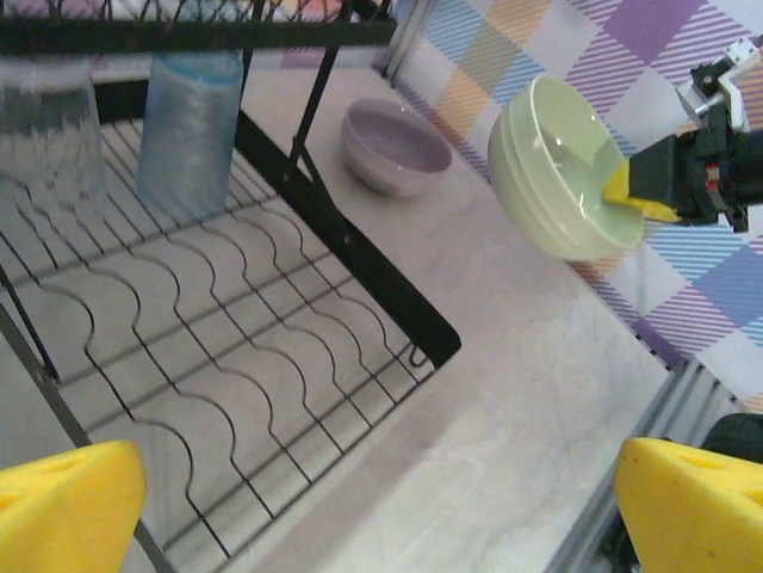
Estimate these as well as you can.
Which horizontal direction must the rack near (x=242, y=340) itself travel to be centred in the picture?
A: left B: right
B

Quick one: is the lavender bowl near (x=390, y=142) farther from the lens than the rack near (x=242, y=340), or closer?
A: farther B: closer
A

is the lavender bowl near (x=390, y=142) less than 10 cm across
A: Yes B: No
B

